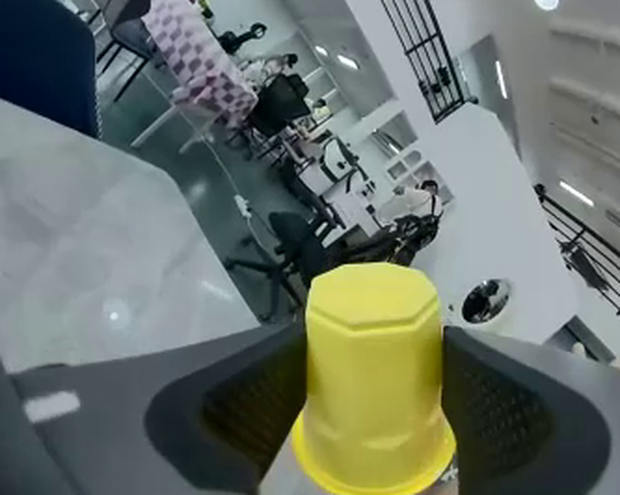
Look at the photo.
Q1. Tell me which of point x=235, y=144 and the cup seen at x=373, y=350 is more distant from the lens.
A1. point x=235, y=144

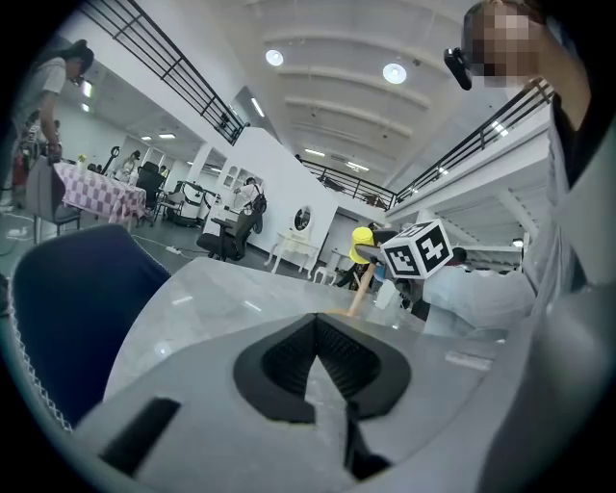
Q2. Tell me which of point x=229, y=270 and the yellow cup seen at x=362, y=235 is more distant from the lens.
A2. point x=229, y=270

